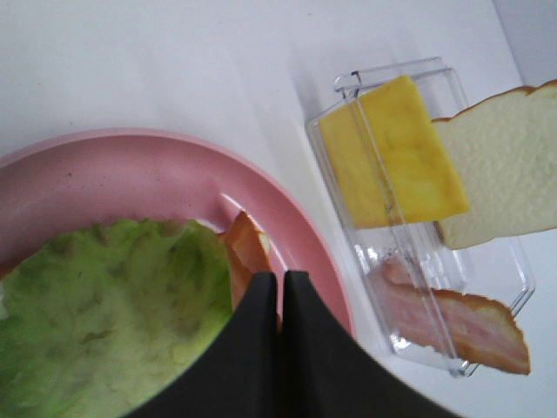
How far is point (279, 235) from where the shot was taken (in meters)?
0.23

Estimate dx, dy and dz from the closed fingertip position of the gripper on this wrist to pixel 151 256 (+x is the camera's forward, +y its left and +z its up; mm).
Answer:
(58, 52, 4)

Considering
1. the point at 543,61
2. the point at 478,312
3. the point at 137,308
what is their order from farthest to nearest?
1. the point at 543,61
2. the point at 478,312
3. the point at 137,308

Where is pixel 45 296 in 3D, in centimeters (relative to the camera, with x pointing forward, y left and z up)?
(15.4, 8.2, -3.8)

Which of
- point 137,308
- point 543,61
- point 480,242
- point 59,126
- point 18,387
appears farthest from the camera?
point 543,61

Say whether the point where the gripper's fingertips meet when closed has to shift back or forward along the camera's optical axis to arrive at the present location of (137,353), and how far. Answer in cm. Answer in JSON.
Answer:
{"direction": "forward", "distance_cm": 4.6}

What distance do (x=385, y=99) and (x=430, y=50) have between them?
223mm

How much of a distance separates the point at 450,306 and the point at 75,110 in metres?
0.22

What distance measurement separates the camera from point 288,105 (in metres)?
0.29

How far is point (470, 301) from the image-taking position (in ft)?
0.77

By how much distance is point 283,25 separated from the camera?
30.0 centimetres

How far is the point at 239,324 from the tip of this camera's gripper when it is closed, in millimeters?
34

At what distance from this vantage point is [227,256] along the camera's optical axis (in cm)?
19.3

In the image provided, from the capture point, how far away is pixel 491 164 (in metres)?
0.31

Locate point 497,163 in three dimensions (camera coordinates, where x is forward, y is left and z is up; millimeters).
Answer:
(311, -158, 19)

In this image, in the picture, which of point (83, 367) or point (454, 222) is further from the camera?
point (454, 222)

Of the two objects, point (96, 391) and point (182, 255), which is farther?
point (182, 255)

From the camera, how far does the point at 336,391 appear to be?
65 millimetres

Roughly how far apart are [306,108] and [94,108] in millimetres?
142

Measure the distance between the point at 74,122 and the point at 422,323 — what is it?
0.744 ft

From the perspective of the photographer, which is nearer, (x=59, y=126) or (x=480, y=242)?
(x=59, y=126)

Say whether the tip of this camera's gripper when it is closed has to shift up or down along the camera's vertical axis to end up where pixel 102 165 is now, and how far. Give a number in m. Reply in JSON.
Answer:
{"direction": "up", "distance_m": 0.042}

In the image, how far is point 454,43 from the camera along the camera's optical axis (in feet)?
1.50

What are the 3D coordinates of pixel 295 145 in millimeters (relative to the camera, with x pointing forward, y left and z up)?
(283, -12, 29)

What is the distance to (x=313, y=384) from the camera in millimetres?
68

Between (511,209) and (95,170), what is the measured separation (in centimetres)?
28.0

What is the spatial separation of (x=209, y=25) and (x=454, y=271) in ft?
0.90
